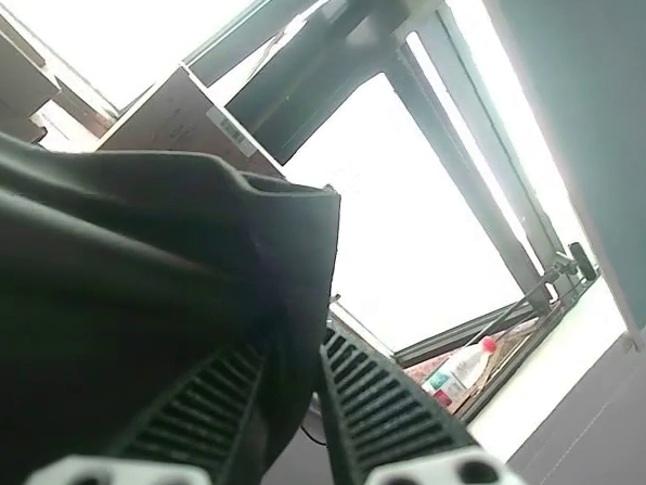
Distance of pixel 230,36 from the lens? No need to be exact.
Close to 30 in.
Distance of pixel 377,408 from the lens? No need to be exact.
Close to 4 in.
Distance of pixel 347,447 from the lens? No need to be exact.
Close to 3 in.
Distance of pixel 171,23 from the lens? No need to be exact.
Close to 38 in.
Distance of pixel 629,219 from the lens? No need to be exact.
Close to 27 in.
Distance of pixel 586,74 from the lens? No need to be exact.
Close to 23 in.
